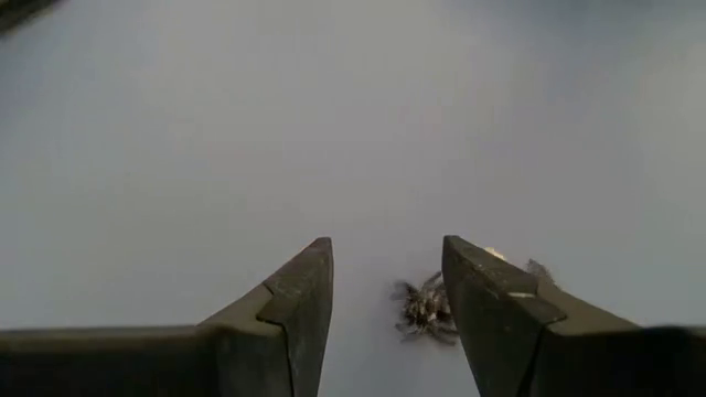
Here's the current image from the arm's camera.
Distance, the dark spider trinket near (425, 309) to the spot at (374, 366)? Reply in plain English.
Straight line: 30 mm.
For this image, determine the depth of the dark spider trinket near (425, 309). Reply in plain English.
About 144 mm.
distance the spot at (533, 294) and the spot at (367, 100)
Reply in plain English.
I'd say 150 mm.
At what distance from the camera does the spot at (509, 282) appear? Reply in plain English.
Around 74 mm.
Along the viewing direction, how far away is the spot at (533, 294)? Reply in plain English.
I'd estimate 68 mm.
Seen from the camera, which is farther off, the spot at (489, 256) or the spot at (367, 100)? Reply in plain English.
It would be the spot at (367, 100).
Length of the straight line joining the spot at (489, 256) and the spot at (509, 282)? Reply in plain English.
16 mm
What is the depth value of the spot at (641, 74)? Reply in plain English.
It's roughly 252 mm from the lens.
